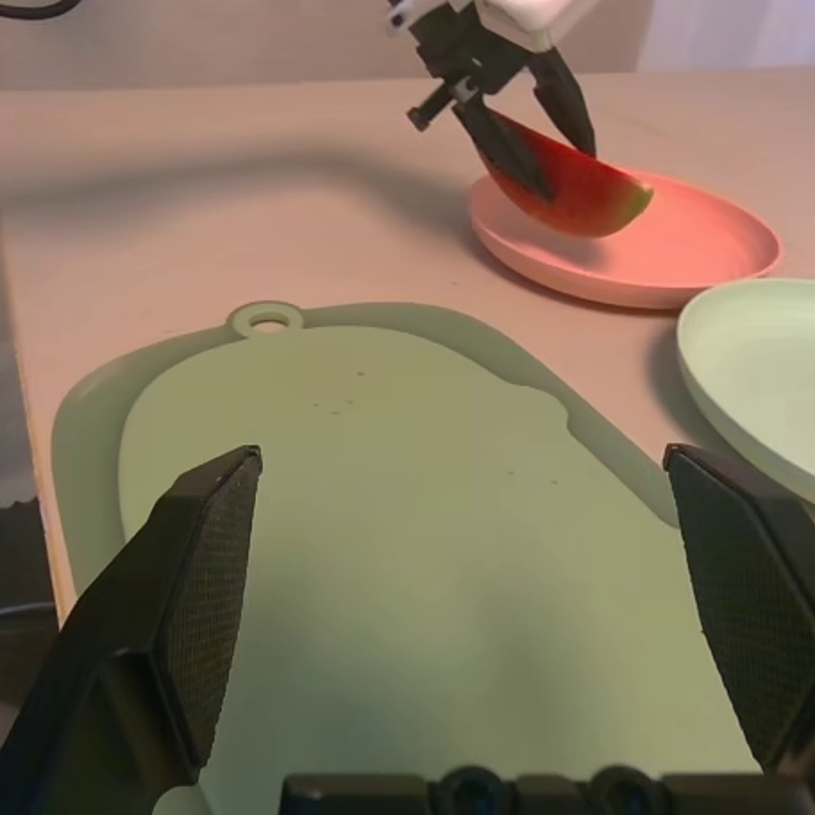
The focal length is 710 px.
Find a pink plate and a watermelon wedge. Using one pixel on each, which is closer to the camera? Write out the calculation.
Pink plate: pixel (694, 240), depth ~ 45.8 cm
Watermelon wedge: pixel (599, 197), depth ~ 38.9 cm
Depths: 38.9 < 45.8
Answer: watermelon wedge
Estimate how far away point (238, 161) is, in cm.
52.9
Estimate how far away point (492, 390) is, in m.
0.328
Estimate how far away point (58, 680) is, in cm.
7.4
